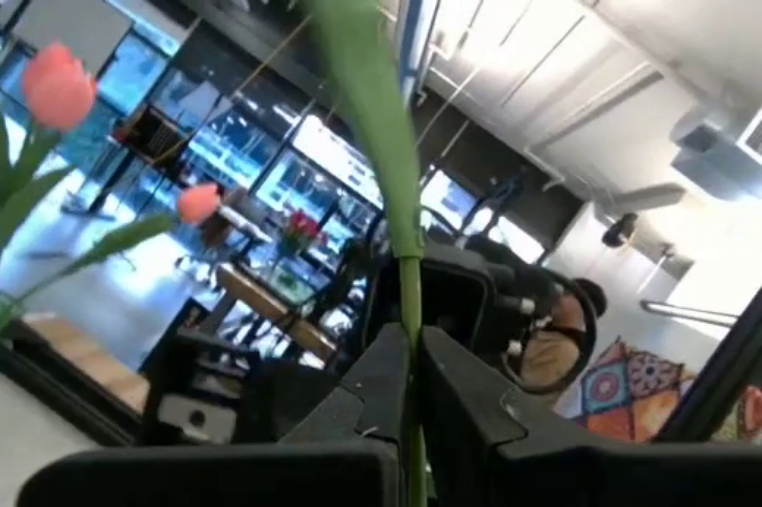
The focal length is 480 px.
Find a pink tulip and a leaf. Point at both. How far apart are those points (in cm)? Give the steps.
Pink tulip: pixel (60, 88), depth ≈ 32.7 cm
Leaf: pixel (28, 197), depth ≈ 34.9 cm
Difference in the image plane ≈ 8.2 cm
Depth difference = 34.9 - 32.7 = 2.2 cm
Distance = √(difference in the image plane² + depth difference²) = √(8.2² + 2.2²) = 8.5 cm
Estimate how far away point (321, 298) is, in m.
2.076
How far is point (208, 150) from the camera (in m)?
4.581
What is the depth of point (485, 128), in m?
4.949
